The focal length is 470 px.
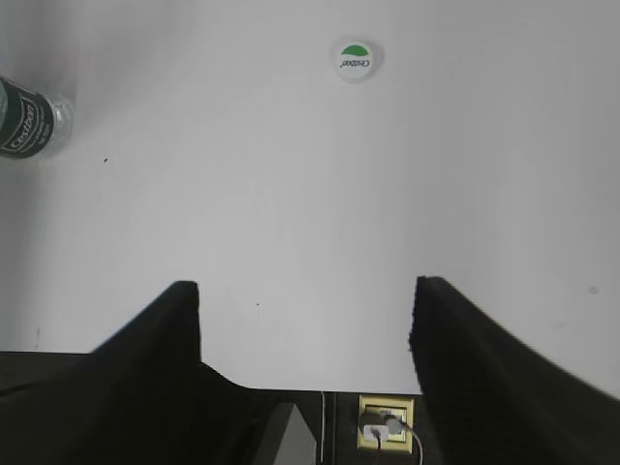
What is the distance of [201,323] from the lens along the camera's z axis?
15.94 inches

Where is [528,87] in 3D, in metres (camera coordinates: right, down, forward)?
(0.173, -0.101, 0.382)

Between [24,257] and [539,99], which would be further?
[24,257]

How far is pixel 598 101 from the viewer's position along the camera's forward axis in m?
0.375

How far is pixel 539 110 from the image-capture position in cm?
38.0

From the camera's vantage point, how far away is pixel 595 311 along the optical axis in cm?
36.7

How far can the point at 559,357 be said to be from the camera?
369 millimetres

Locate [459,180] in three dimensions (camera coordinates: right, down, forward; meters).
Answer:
(0.119, -0.028, 0.386)

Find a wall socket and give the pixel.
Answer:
[387,425]

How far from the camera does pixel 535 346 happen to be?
37.2 centimetres

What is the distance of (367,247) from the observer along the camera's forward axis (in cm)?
39.2

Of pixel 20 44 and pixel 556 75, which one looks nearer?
pixel 556 75

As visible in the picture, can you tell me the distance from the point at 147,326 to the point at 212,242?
321 mm

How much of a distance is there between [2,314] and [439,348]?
1.467 ft

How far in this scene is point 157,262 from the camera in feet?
1.357

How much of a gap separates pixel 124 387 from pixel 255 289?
0.329m

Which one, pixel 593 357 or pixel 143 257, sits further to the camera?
pixel 143 257

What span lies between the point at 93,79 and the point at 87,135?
0.166ft
